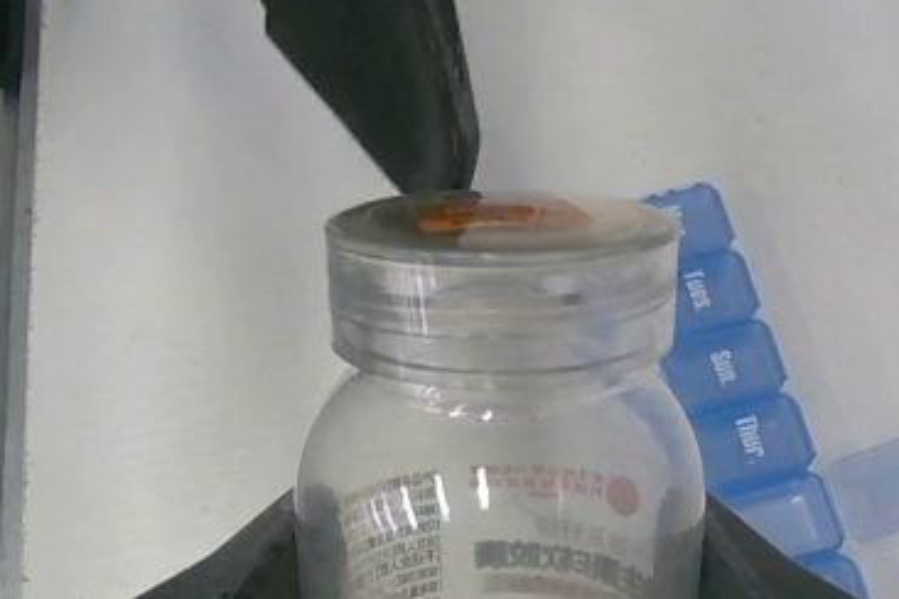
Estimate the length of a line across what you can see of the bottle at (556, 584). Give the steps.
Real size: about 4.7 cm
Endpoints: (303, 584), (696, 584)
Apparent size = 696 - 303 = 393 px
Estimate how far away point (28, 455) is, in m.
0.363
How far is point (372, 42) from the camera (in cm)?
15.5
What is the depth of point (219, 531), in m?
0.346
